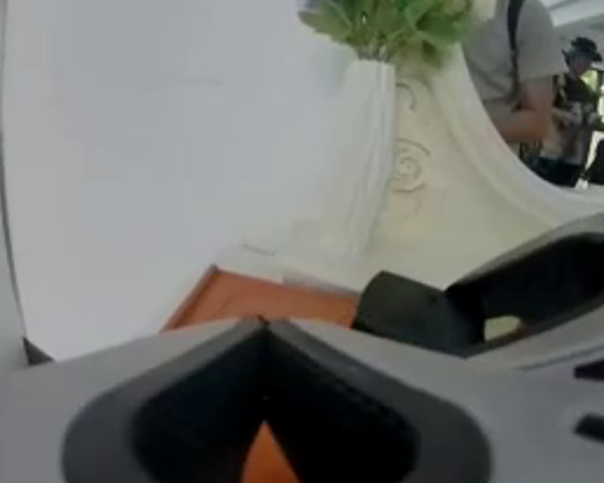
[request] Tell me the distance from the viewpoint to the surface at (80, 223). No need to be exact.
[reply] 722 mm
[request] Give me the direct distance from the surface at (394, 263) to the surface at (80, 223). No need to be exact.
[reply] 683 mm
[request] The surface at (284, 259) from the surface at (396, 151), distance? No need to be exact.
[reply] 186 mm
[request] What depth would a depth sensor at the camera report for the surface at (291, 207)? No need to be exact.
[reply] 566 mm
